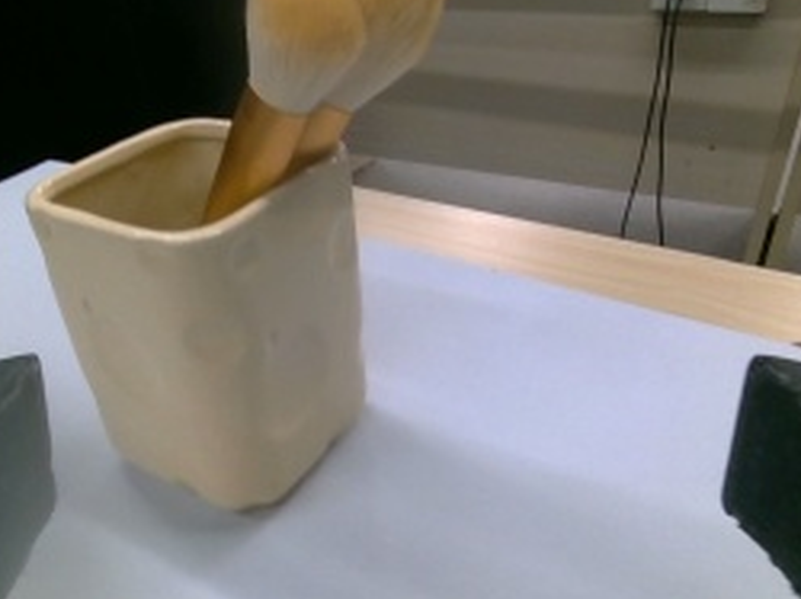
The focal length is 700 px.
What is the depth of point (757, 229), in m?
1.258
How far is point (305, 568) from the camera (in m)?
0.216
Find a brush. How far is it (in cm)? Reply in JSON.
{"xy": [302, 17], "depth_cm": 16.8}
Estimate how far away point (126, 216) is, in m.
0.245
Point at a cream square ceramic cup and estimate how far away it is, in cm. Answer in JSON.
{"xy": [213, 309], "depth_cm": 18.6}
